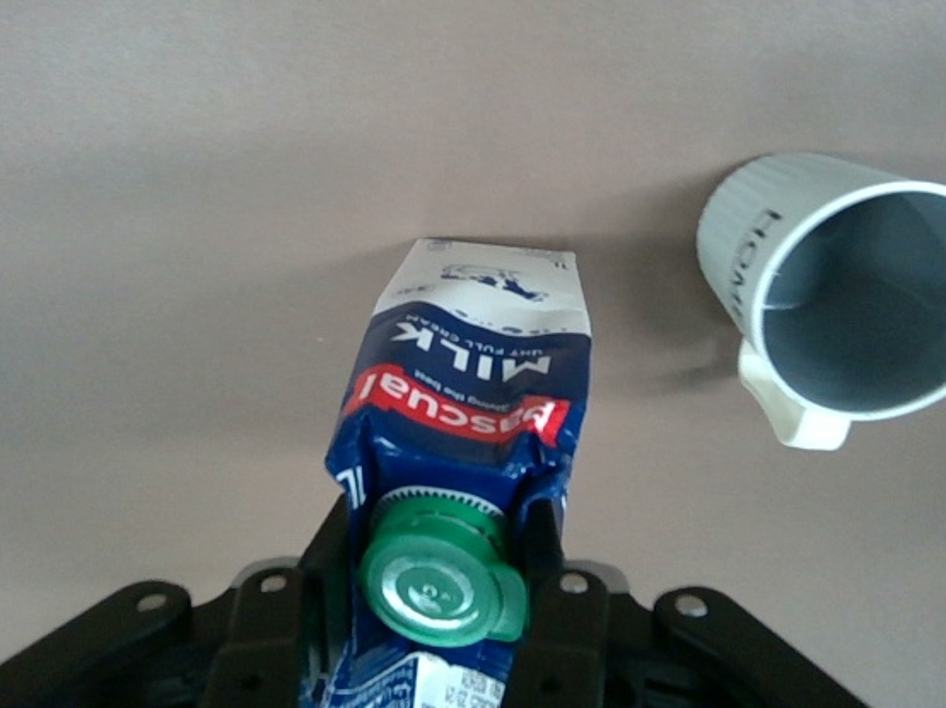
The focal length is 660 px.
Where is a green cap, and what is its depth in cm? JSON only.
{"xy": [439, 575], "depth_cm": 13.4}
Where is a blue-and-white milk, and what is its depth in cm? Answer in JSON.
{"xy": [470, 384], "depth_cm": 16.7}
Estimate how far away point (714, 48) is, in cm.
27.8
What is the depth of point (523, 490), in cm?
14.2
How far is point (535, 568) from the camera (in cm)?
12.5
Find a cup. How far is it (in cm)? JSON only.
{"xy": [863, 299], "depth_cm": 28.1}
